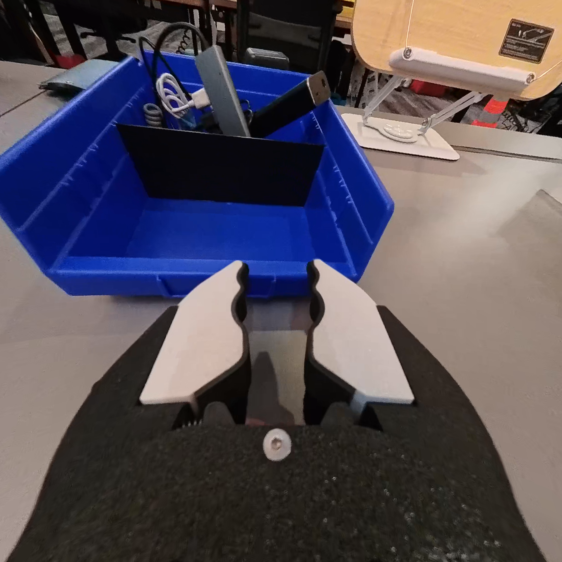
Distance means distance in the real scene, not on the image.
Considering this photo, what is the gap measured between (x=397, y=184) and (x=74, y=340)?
0.433m

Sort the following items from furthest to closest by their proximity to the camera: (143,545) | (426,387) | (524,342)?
1. (524,342)
2. (426,387)
3. (143,545)

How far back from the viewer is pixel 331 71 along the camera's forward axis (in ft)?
5.960

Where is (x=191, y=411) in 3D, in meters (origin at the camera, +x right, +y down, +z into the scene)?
(-0.024, 0.034, 0.062)

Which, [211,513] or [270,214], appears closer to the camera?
[211,513]

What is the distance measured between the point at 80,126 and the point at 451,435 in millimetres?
264

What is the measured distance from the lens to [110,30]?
191.1cm

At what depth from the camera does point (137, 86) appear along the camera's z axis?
0.253m

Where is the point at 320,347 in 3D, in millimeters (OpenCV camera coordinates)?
(13, 21, 75)

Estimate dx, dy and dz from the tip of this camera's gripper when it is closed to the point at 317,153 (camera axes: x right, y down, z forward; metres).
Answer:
(0.039, -0.120, 0.098)

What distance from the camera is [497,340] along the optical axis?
0.706ft

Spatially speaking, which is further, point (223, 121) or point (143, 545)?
point (223, 121)

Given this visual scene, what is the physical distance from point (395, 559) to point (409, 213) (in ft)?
1.170

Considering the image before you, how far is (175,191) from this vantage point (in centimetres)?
26.6

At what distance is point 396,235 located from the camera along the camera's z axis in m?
0.292

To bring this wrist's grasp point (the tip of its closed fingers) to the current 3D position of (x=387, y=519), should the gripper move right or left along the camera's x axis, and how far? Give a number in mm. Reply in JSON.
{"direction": "right", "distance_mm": 19}

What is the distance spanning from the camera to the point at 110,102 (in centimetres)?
20.7

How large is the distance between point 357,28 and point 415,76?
0.346 ft

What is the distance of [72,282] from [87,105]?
13.8 centimetres

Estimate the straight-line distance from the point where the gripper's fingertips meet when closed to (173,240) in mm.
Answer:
145

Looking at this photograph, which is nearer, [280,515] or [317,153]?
[280,515]

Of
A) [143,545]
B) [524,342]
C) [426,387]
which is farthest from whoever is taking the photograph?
[524,342]

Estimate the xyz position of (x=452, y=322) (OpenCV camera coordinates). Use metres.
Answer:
(0.162, 0.039, 0.222)

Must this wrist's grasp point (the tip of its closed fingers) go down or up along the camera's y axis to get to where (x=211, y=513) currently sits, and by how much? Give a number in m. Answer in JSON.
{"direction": "down", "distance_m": 0.050}

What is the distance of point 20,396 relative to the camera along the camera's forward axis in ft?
0.478

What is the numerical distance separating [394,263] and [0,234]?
0.387m

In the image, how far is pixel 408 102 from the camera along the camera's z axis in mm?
3153
